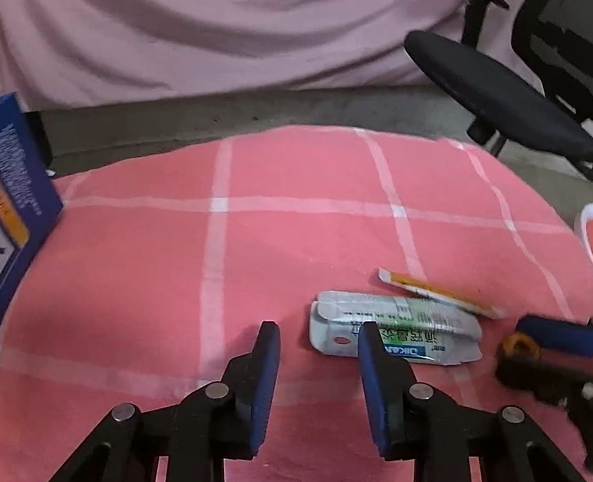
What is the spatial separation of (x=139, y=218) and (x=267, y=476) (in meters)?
0.133

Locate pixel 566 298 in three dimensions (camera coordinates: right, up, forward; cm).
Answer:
(18.0, -3.7, 15.0)

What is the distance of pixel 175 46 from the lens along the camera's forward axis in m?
0.671

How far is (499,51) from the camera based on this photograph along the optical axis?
749 mm

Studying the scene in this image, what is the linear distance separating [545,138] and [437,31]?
57.9 centimetres

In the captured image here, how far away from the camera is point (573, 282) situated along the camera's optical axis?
0.163 m

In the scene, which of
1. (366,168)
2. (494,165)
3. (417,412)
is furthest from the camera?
(494,165)

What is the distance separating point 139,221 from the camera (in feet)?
0.486

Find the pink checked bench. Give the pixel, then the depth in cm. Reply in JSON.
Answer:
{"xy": [150, 265], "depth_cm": 13.1}

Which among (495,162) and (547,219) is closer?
(547,219)

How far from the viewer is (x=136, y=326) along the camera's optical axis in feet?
0.360

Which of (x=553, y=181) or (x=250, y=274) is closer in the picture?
(x=250, y=274)

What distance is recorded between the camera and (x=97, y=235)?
13.7 centimetres

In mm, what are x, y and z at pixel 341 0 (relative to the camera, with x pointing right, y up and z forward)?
(107, 648, 656)

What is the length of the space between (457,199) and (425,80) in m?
0.884

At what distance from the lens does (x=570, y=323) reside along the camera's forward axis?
0.369 ft

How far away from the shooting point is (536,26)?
539 millimetres

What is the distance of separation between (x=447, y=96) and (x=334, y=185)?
1.085 m

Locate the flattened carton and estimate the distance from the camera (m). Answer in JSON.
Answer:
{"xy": [391, 334], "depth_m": 0.123}
